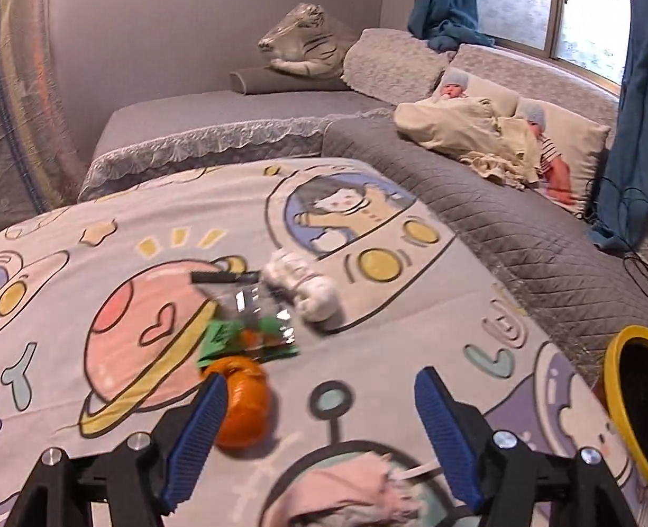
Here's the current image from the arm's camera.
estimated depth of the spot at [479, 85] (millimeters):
1111
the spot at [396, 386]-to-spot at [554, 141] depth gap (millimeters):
656
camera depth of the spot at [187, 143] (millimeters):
1035
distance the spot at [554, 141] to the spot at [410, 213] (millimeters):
919
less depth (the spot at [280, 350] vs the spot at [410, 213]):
spot at [280, 350]
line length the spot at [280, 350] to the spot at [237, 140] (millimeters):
1072
